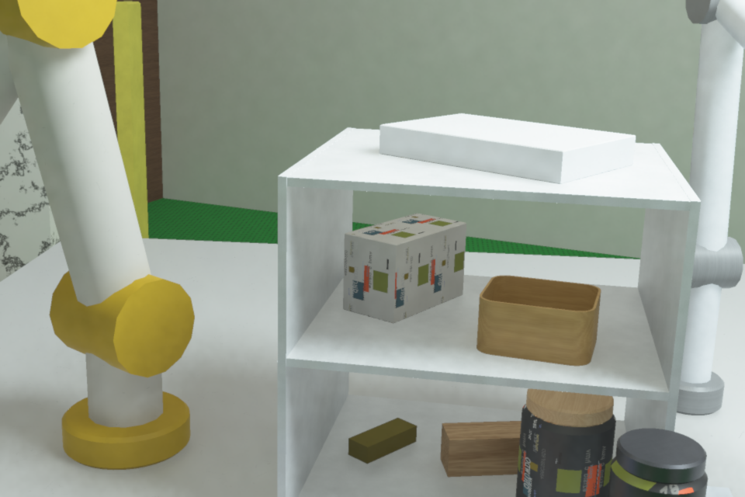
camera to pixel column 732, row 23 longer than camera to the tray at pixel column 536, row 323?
yes

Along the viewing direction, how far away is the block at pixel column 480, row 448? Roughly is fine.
96 centimeters

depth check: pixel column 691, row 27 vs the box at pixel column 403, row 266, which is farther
pixel column 691, row 27

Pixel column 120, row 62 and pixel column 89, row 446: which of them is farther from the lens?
pixel column 120, row 62

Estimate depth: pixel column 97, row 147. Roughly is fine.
89 centimeters

